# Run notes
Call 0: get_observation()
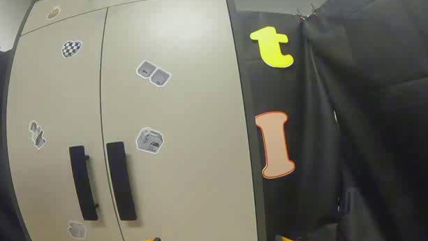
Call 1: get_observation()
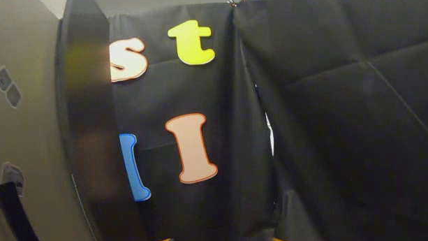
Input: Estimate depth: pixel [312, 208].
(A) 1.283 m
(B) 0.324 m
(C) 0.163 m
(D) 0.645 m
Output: D
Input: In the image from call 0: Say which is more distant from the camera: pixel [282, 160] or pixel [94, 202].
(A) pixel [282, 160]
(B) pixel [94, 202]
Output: A
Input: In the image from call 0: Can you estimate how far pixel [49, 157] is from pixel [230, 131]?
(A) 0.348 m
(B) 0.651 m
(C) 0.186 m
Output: A
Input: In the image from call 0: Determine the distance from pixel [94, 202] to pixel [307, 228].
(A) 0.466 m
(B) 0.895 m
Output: B
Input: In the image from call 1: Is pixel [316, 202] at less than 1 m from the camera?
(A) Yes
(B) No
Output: A
